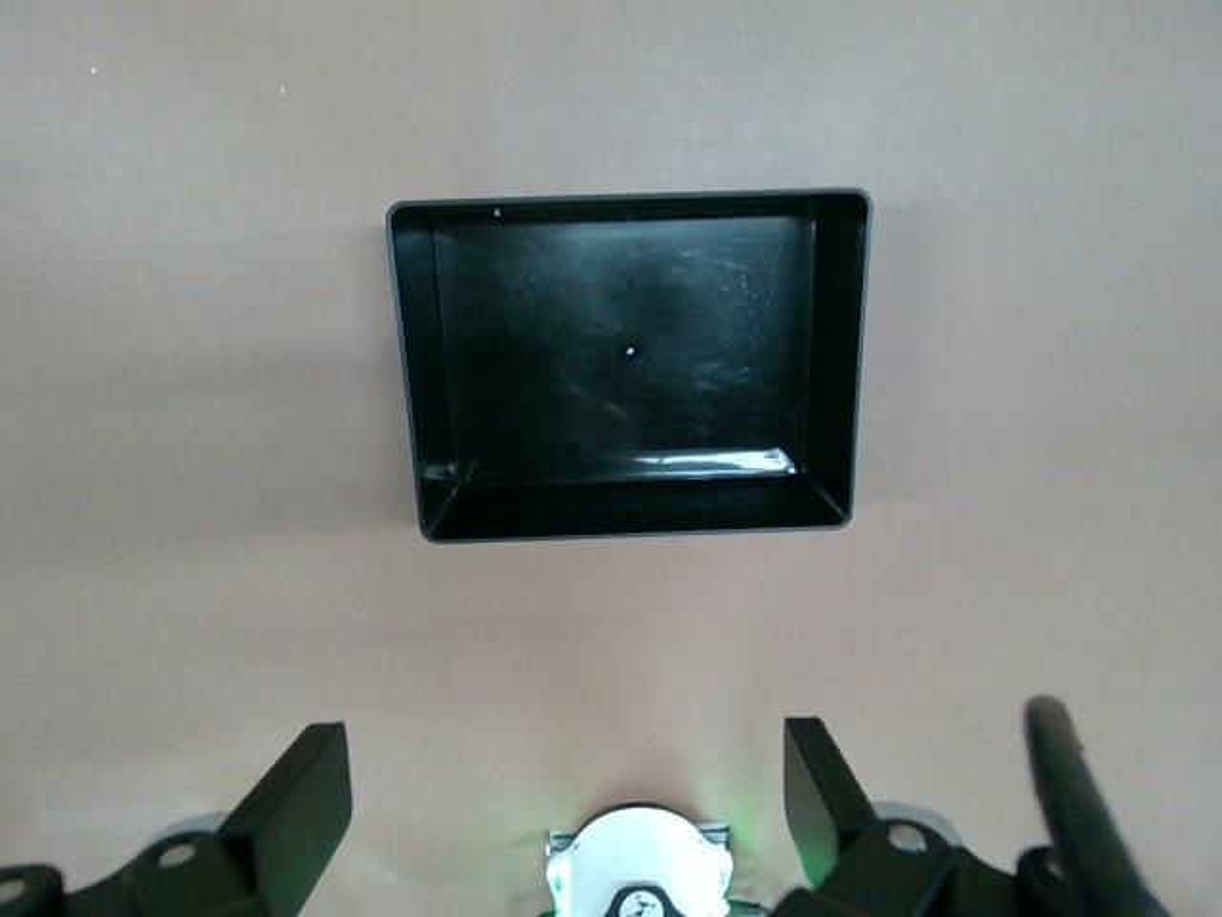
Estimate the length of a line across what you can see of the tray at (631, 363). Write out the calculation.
Physical size ≈ 32.4 cm
Opposite edges: (406, 373), (858, 357)
Apparent size = sqrt((858 - 406)^2 + (373 - 357)^2) = 452 px
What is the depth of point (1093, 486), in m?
0.642
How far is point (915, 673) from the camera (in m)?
0.698
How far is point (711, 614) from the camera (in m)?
0.678
